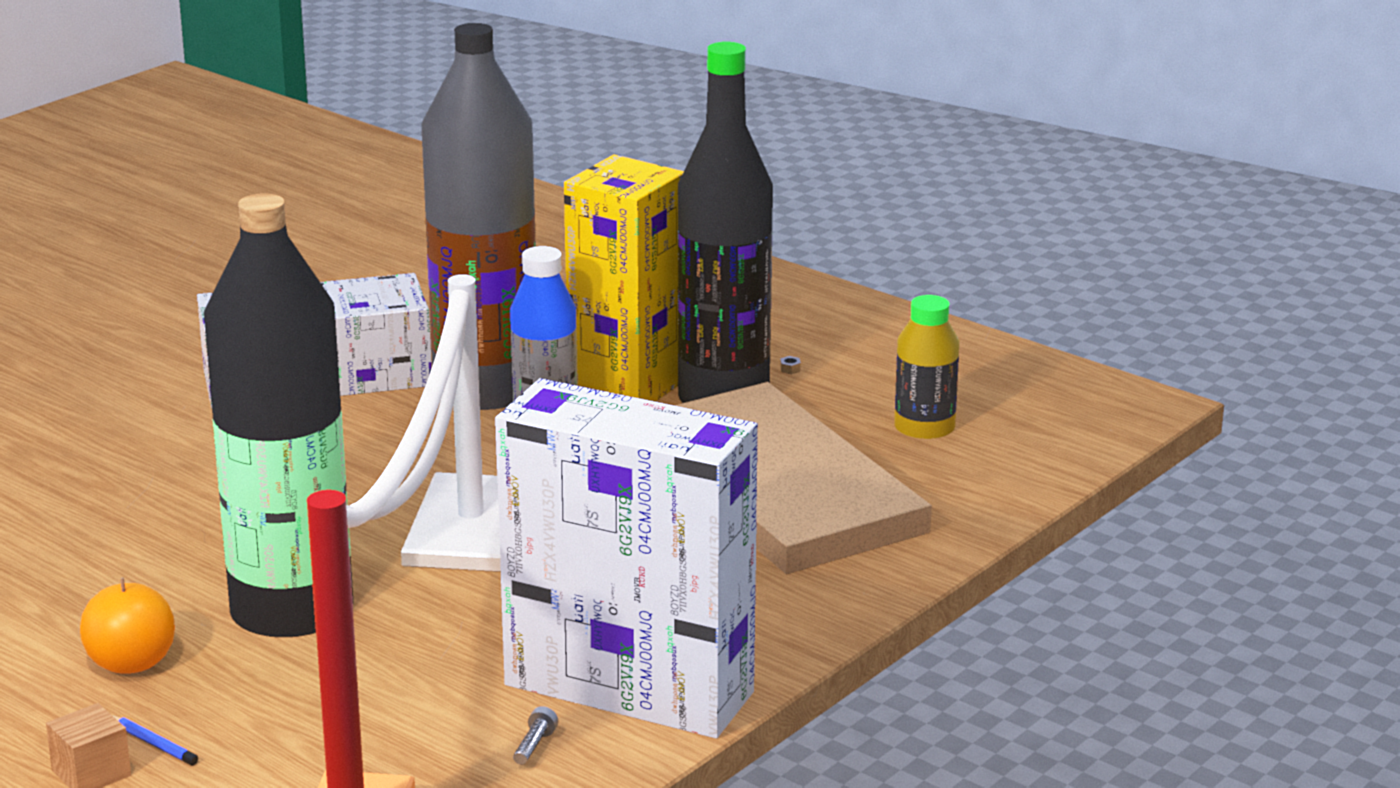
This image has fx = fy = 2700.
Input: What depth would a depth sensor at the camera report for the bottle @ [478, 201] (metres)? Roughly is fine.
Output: About 2.1 metres from the camera.
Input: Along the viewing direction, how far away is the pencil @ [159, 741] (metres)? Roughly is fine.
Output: It's 1.8 metres away.
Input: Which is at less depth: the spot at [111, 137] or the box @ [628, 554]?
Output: The box @ [628, 554] is nearer.
